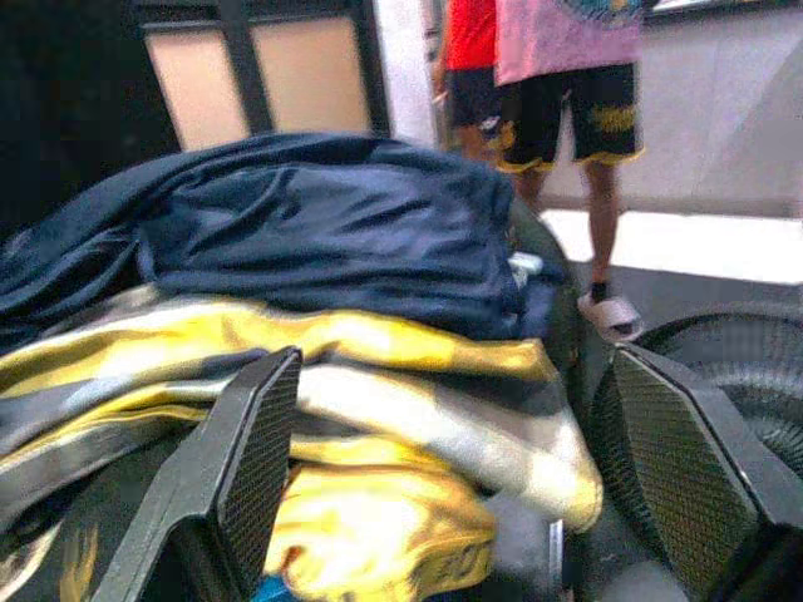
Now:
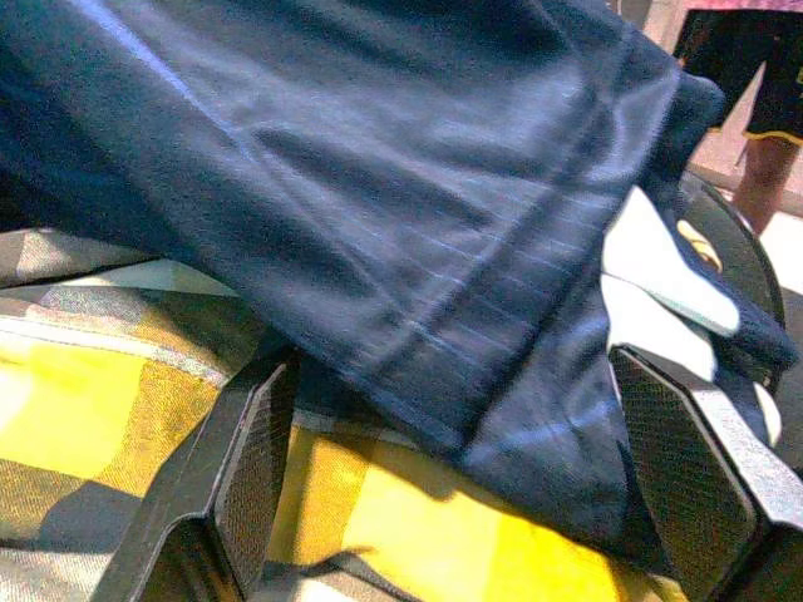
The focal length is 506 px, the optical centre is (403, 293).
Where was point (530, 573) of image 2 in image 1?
[405, 334]
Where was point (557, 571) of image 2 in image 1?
[417, 332]
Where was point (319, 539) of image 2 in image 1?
[317, 343]
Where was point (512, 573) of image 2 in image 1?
[398, 335]
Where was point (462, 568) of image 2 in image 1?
[377, 338]
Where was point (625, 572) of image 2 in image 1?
[448, 331]
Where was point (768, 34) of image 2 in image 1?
[559, 92]
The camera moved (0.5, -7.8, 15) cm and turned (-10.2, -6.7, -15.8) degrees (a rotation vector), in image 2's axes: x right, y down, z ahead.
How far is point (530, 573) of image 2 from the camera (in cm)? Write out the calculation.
Same point in image 1: (405, 334)
Lens distortion: small
With the camera's turn undone = (405, 334) rotated by (10.2, 6.7, 15.8) degrees = (465, 252)
Disparity in y = 252 - 573 = -321 px
Pixels from centre = 252 - 293 = -41 px
Depth = (focal length * move down - pixels from centre * move ahead) / disparity = (506 * (-7.8) - (-41) * 15) / (-321) = (-3946.8 - (-615)) / (-321) = -3331.8 / (-321) = 10.4 cm
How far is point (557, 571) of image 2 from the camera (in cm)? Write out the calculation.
Same point in image 1: (417, 332)
Lens distortion: small
With the camera's turn undone = (417, 332) rotated by (10.2, 6.7, 15.8) degrees = (477, 253)
Disparity in y = 253 - 571 = -318 px
Pixels from centre = 253 - 293 = -40 px
Depth = (focal length * move down - pixels from centre * move ahead) / disparity = (506 * (-7.8) - (-40) * 15) / (-318) = (-3946.8 - (-600)) / (-318) = -3346.8 / (-318) = 10.5 cm
